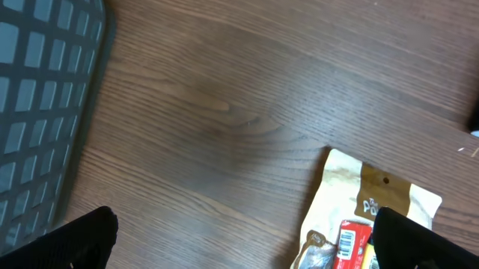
How far the fingers are from the basket @ (37, 112)? Round it. Tell me briefly. From the fingertips, the distance to the basket @ (37, 112) comes to 22 cm.
